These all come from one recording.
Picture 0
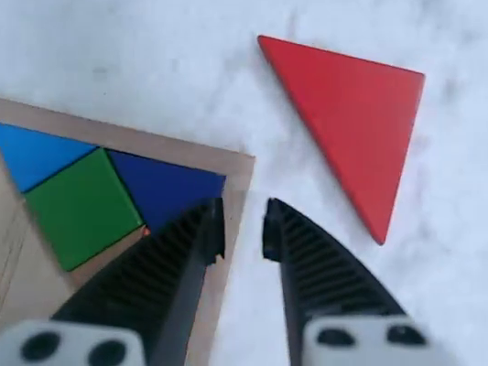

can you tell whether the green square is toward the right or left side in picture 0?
Left.
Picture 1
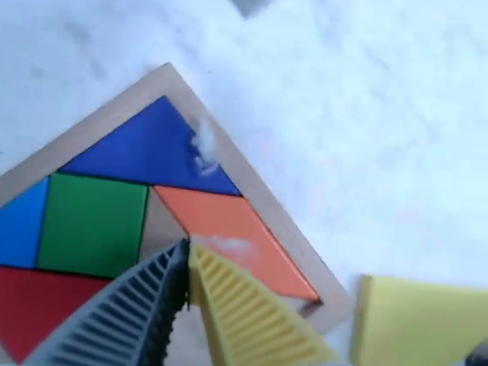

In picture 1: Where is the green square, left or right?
Left.
